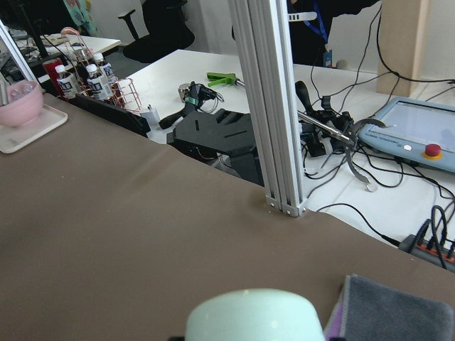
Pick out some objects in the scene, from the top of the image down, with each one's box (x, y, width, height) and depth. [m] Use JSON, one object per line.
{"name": "white bottle", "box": [93, 53, 25, 32], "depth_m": 1.146}
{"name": "white bottle", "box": [86, 64, 27, 38], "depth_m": 1.089}
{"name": "white bottle", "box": [55, 65, 27, 34], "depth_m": 1.165}
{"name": "green clamp", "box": [207, 72, 31, 15], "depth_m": 1.277}
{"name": "pink bowl", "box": [0, 80, 43, 46], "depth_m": 1.050}
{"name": "white tray", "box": [0, 104, 68, 49], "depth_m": 1.028}
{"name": "black power strip", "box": [399, 234, 56, 39], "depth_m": 0.519}
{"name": "gray cloth", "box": [332, 275, 122, 66], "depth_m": 0.402}

